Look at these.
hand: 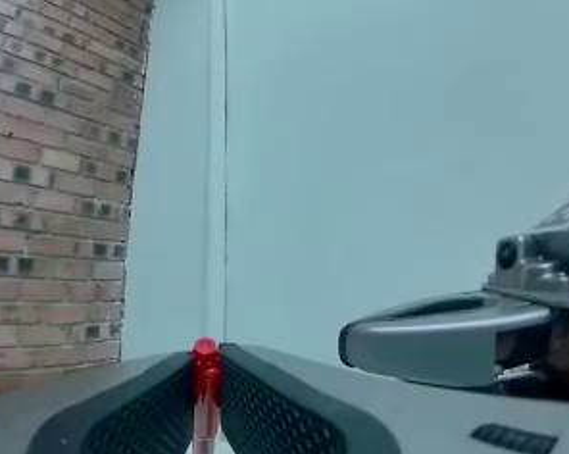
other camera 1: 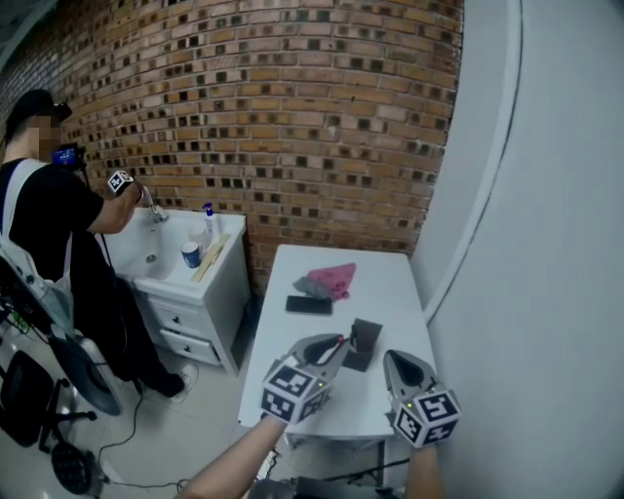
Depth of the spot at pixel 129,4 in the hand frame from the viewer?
about 82.9 cm
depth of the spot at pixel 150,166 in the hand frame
about 78.6 cm
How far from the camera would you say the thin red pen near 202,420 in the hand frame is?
about 10.3 cm
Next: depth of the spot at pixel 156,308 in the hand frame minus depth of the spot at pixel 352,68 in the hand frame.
about 17.5 cm
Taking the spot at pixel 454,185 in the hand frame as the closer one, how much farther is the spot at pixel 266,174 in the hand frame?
about 16.0 cm
